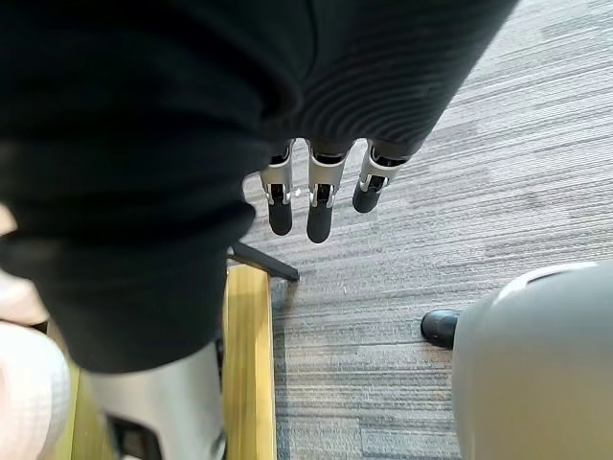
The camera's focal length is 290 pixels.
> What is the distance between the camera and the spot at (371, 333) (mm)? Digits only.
529
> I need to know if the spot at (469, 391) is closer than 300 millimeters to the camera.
yes
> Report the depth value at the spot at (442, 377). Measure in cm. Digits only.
47.3
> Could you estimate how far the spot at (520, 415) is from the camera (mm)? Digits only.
115
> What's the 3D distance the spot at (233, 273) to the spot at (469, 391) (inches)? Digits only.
17.4
